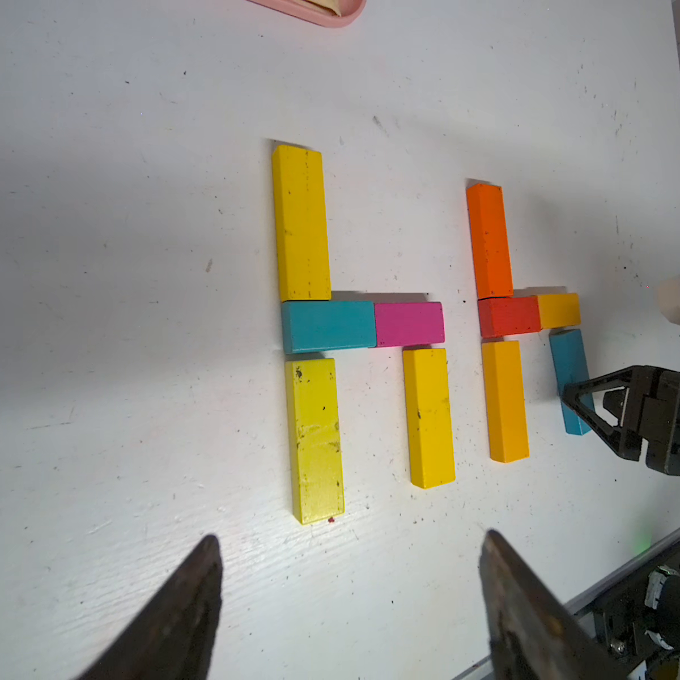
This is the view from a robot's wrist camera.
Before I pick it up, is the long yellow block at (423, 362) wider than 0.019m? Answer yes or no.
yes
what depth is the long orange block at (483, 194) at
Close to 0.314m.
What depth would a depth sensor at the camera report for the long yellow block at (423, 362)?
It's roughly 0.266m from the lens.
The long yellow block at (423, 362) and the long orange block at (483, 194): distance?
Looks like 0.147m.
